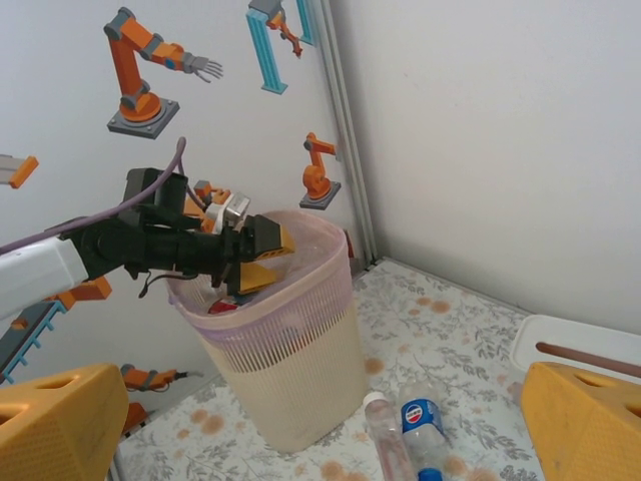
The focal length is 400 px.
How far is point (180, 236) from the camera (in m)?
0.452
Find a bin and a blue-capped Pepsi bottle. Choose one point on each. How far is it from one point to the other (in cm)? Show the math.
Bin: pixel (287, 353), depth ≈ 51.8 cm
Blue-capped Pepsi bottle: pixel (424, 436), depth ≈ 53.7 cm
Offset in the image plane ≈ 22.1 cm
Depth offset = 53.7 − 51.8 = 1.9 cm
Distance = √(offset in the image plane² + depth offset²) = √(22.1² + 1.9²) = 22.2 cm
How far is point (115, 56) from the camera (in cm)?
62.6
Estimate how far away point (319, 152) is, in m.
0.913
